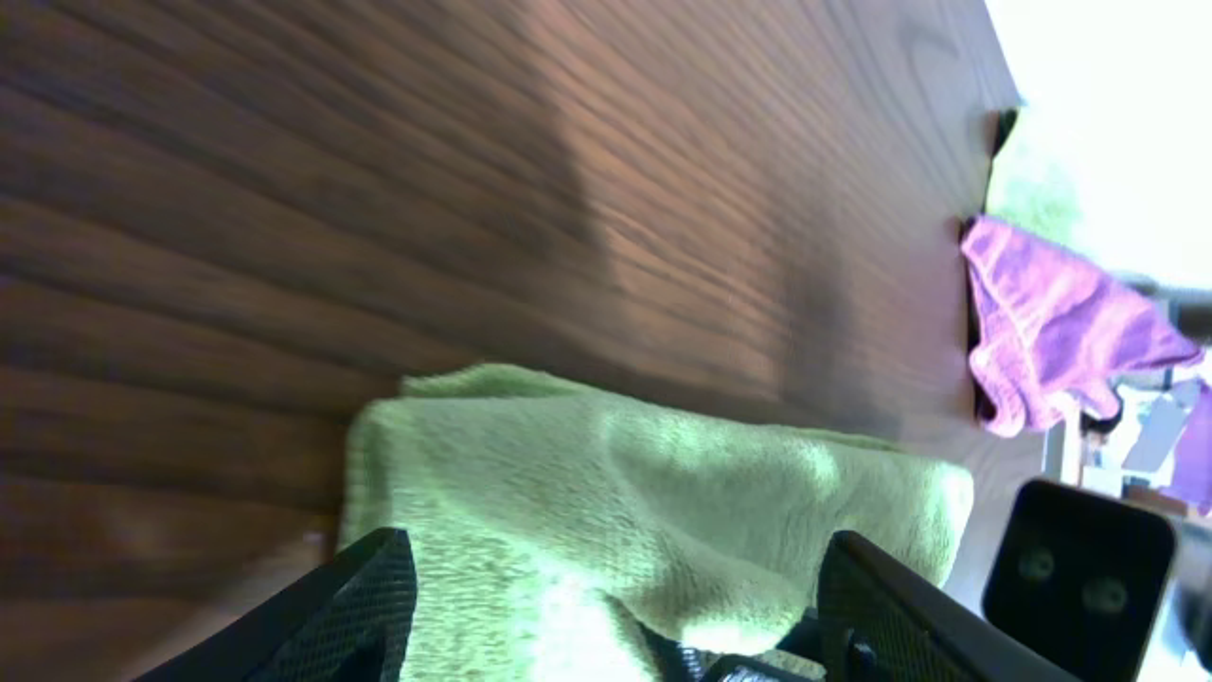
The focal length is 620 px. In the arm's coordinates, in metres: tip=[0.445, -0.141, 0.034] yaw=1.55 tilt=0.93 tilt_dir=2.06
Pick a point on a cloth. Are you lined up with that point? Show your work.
Cloth: at (603, 512)
Where the gripper would land if it went straight down: (497, 520)
Gap right in the picture ≈ 0.019 m
Gap up in the picture ≈ -0.002 m
Picture right, in the arm's axes = (cos(yaw), sin(yaw)) = (cos(1.55), sin(1.55)) = (0.021, 1.000)
Picture up, in the arm's axes = (-sin(yaw), cos(yaw)) = (-1.000, 0.021)
Move = gap right × picture right + gap up × picture up = 0.019 × (0.021, 1.000) + (-0.002) × (-1.000, 0.021) = (0.002, 0.019) m
Goal = tip + move = (0.445, -0.141) + (0.002, 0.019) = (0.447, -0.122) m
Length of the move = √(0.002² + 0.019²) = 0.019 m
Lined up (within 0.02 m)? 0.019 < 0.02, so yes
